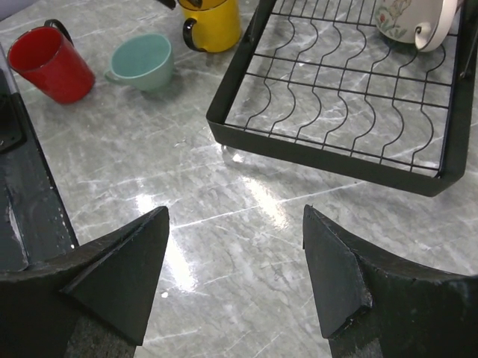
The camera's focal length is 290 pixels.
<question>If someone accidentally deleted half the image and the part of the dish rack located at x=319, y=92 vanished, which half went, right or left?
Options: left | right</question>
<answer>right</answer>
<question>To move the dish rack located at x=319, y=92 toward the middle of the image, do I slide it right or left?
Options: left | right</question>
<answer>left</answer>
